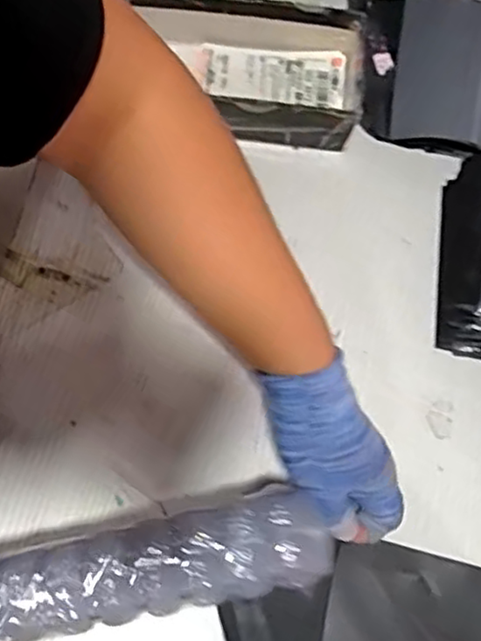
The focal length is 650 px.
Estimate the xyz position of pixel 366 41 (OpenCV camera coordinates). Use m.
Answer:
(0.104, -0.241, 0.595)

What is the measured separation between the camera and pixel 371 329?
546 mm

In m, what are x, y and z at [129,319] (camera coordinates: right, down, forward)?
(-0.093, 0.000, 0.522)

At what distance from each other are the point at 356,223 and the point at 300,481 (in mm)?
245

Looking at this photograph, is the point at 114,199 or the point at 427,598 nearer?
the point at 114,199

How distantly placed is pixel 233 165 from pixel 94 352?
0.21 m

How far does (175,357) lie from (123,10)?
26.0cm

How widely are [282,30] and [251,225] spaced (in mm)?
297

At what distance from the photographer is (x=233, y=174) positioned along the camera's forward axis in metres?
0.37

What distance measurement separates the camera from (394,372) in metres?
0.54

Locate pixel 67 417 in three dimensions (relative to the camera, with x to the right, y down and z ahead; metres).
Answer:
(-0.136, 0.076, 0.490)

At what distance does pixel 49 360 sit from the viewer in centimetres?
50.3

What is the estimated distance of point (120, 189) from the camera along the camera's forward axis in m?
0.38

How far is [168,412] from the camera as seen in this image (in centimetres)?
50.2

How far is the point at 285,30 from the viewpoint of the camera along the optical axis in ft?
1.96

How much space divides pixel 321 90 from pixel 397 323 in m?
0.22

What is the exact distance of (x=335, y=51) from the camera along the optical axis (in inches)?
23.86

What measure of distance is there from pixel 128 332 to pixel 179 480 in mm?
124

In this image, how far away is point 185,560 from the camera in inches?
14.70
